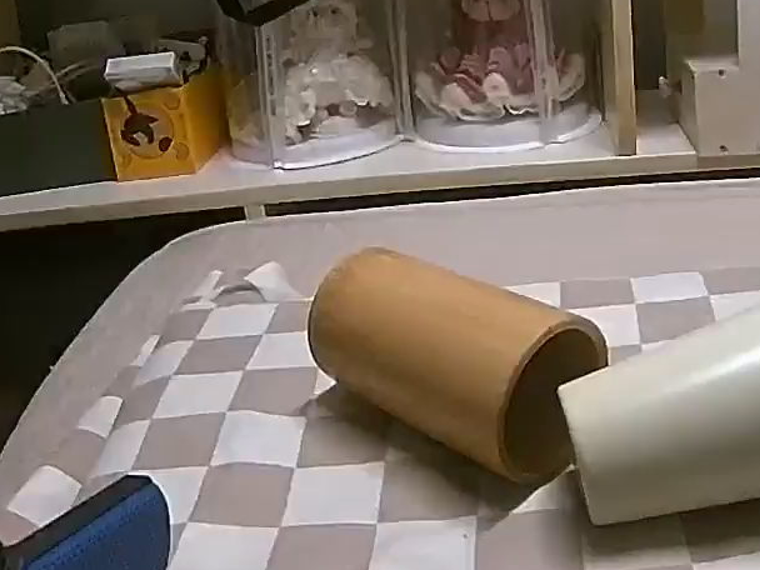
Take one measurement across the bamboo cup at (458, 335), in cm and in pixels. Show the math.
Actual size: about 6.7 cm
Opposite edges: (421, 432), (479, 281)
Size in pixels = sqrt((479 - 421)^2 + (432 - 281)^2) = 162 px
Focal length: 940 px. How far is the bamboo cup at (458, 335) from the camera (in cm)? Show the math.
Distance = focal length * actual size / size in pixels = 940 * 6.7 / 162 = 38.9 cm
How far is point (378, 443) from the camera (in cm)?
41.4
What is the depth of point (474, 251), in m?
0.637
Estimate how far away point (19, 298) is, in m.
0.929
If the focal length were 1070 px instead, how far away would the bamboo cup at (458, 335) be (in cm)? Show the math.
Distance = focal length * actual size / size in pixels = 1070 * 6.7 / 162 = 44.3 cm
